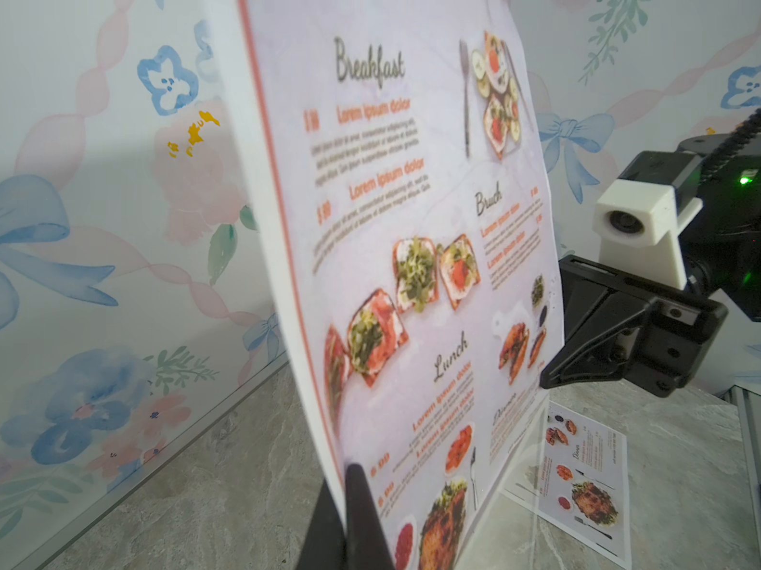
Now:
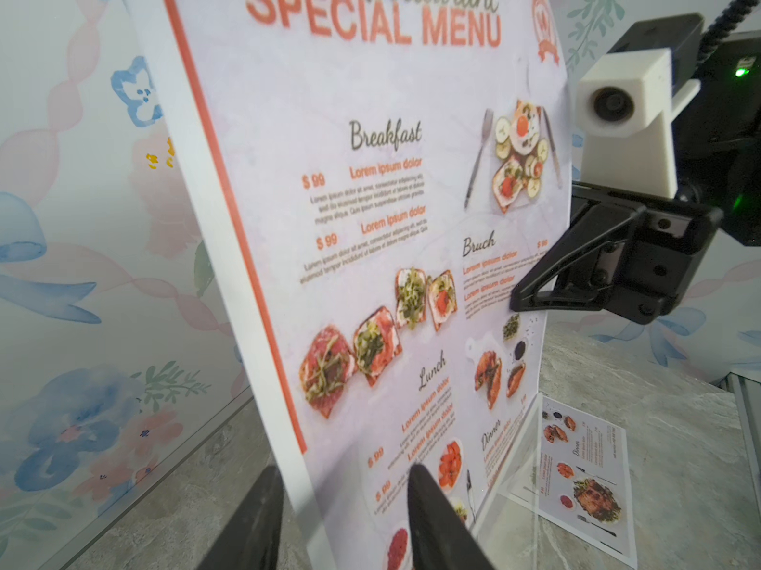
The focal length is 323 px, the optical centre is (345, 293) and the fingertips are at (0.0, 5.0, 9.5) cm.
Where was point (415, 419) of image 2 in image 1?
[429, 414]
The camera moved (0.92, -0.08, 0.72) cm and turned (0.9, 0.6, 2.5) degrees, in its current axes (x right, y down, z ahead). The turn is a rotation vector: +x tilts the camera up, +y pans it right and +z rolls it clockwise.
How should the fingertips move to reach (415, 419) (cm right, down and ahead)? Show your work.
In image 1: (429, 414)
Lens distortion: small
With the camera's turn undone = (429, 414) rotated by (-0.9, -0.6, -2.5) degrees = (431, 416)
Parallax in x = 431 − 415 = 16 px
Pixels from centre = 431 − 345 = 86 px
Depth = (focal length × move right − pixels from centre × move ahead) / parallax = (323 × 0.92 − 86 × 0.72) / 16 = (297.16 − 61.92) / 16 = 235.24 / 16 = 14.7 cm
Right of the camera ≈ 3.2 cm
Down from the camera ≈ 5.3 cm
Offset = (right, down, depth) − fingertips = (3.2, 5.3, 14.7) − (0.0, 5.0, 9.5) = (3.2, 0.3, 5.2) cm
Between the fingers? no
